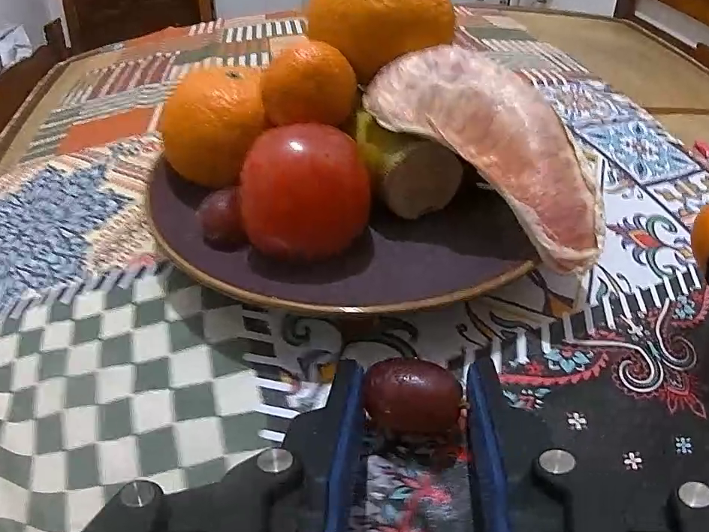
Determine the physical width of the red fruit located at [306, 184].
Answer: 4.4 cm
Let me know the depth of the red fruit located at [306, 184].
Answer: 14.2 cm
